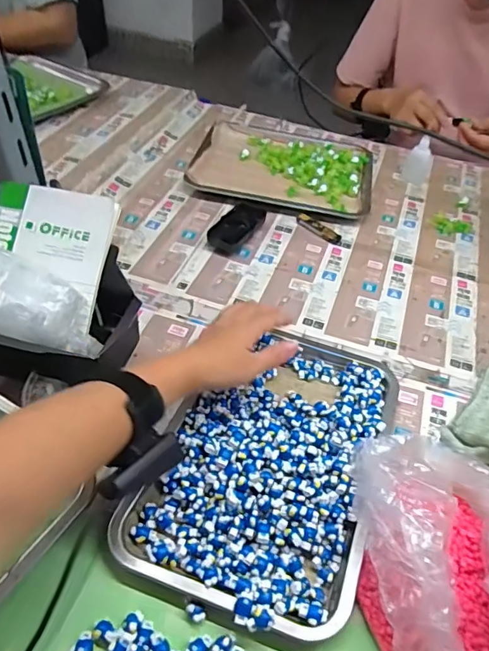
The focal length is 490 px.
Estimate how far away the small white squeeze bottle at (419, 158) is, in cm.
90.6
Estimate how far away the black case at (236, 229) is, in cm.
74.3
